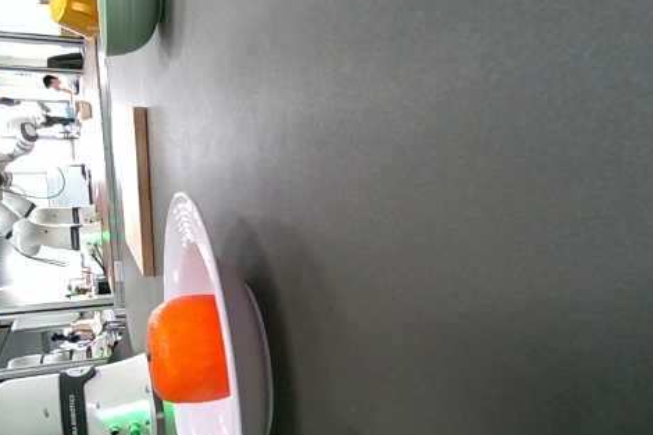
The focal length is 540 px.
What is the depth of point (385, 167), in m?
0.17
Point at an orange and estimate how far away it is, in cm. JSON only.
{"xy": [186, 364], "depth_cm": 29.8}
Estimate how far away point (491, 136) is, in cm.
13.0
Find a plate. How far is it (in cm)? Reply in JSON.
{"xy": [236, 420], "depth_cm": 23.7}
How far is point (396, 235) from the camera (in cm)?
17.2
